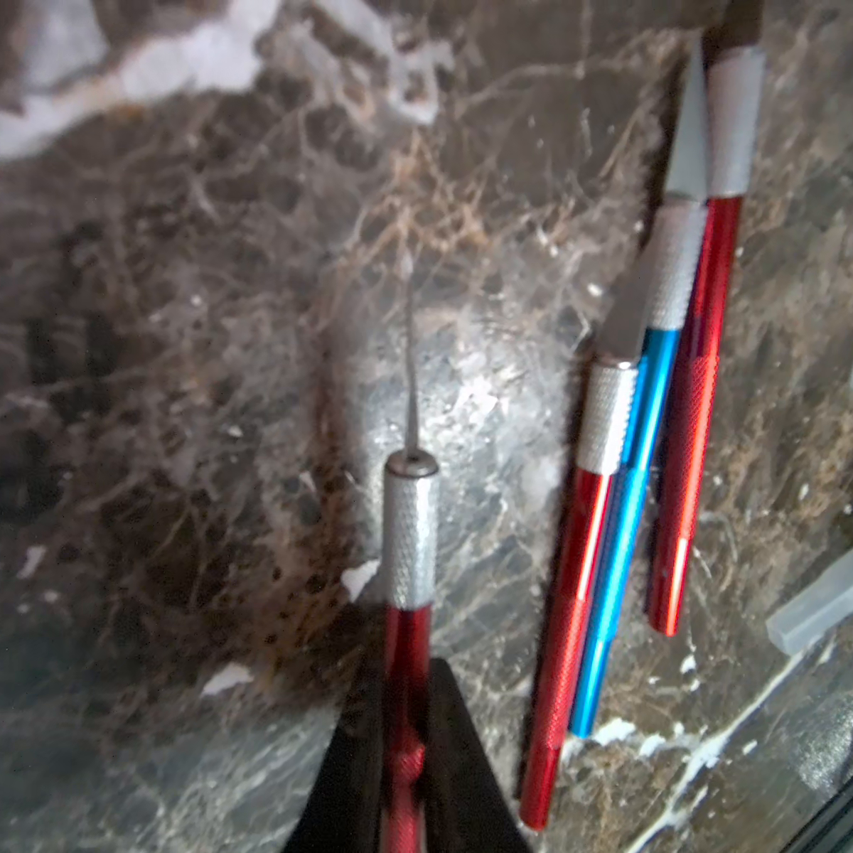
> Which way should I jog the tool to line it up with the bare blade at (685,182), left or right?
right
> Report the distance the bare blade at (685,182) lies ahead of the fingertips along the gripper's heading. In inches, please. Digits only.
1.2
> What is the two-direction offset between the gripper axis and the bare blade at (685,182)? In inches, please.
2.0 right, 3.3 up
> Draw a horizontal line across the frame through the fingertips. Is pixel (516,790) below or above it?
below
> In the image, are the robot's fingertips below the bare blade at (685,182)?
yes
